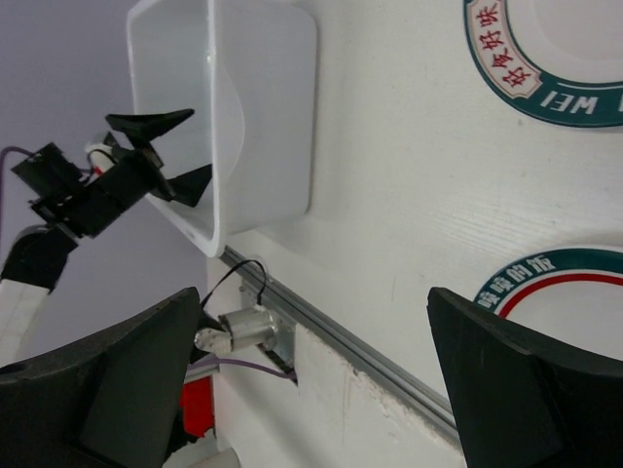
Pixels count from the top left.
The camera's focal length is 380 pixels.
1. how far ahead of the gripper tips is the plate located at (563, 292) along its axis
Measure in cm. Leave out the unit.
6.8
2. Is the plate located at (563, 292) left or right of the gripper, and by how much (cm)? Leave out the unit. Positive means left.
-17.9
